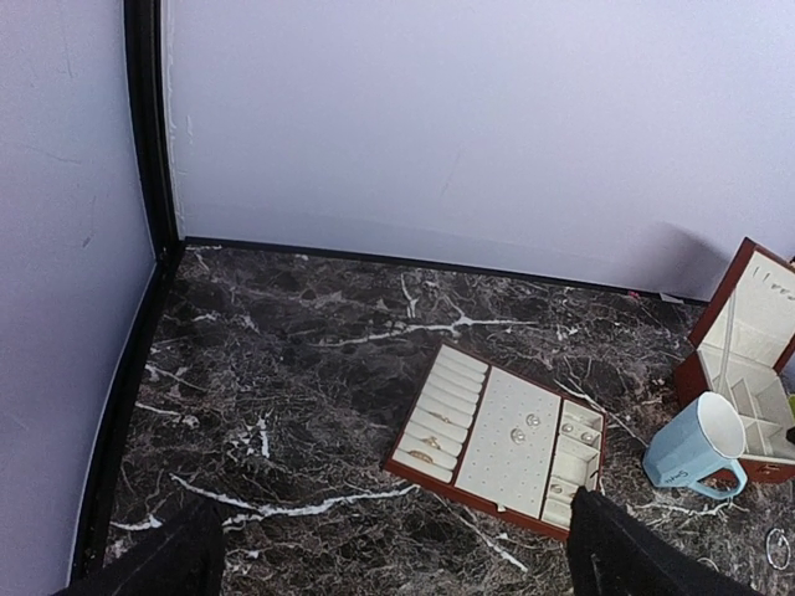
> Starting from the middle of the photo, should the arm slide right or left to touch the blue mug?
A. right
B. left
A
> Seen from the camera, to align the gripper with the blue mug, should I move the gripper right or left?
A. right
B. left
A
